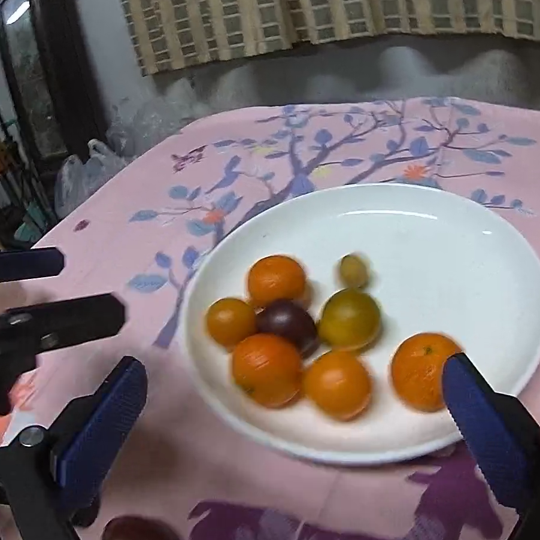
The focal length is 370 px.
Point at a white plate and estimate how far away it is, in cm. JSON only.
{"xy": [443, 206], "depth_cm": 30.0}
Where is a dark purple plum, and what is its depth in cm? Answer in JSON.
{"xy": [287, 323], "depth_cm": 21.5}
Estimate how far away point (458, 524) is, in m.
0.133
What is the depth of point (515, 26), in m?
0.567
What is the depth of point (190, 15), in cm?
94.3
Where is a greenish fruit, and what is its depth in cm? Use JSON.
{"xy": [349, 320], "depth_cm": 21.4}
